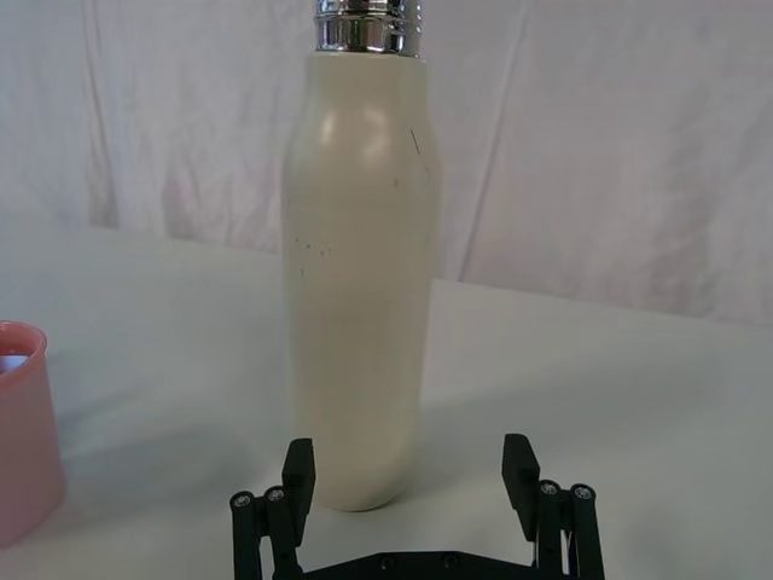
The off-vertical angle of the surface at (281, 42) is 0 degrees.
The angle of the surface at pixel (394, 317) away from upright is 3 degrees.
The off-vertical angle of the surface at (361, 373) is 2 degrees.
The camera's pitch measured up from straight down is 68 degrees.
